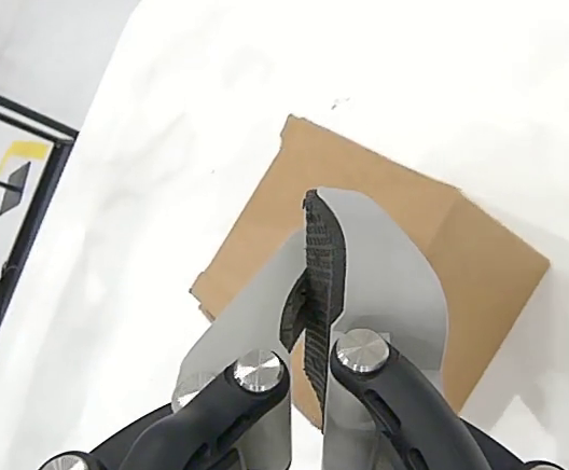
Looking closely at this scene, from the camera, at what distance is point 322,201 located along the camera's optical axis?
115 millimetres

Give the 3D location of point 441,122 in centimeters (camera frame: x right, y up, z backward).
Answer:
(7.3, 5.5, -25.5)

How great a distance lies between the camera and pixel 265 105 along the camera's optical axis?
14.50 inches

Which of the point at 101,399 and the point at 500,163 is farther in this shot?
the point at 101,399

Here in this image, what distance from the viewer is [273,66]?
0.375 metres

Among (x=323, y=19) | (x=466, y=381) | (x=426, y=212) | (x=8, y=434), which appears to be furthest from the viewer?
(x=8, y=434)

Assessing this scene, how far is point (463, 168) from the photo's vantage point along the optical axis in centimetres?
23.9

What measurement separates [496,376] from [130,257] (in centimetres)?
32.7

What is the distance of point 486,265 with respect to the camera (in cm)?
17.5

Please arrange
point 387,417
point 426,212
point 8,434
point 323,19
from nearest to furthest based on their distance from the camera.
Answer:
point 387,417, point 426,212, point 323,19, point 8,434

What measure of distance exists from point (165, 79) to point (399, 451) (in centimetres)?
48.2

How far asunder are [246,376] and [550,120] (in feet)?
0.620

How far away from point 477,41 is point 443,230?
15.0 cm

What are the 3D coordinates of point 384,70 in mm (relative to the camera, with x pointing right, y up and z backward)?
(51, 93, -294)

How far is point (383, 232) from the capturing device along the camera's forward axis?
0.108 metres

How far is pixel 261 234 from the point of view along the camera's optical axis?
183 millimetres

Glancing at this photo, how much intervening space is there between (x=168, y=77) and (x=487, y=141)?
0.349 meters

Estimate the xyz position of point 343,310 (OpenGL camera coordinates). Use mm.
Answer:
(9, -15, -97)

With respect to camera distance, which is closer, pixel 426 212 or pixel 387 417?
pixel 387 417

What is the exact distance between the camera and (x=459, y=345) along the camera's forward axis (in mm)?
188

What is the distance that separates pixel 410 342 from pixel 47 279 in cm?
53.3

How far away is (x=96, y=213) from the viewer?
51.6cm

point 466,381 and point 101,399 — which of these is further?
point 101,399
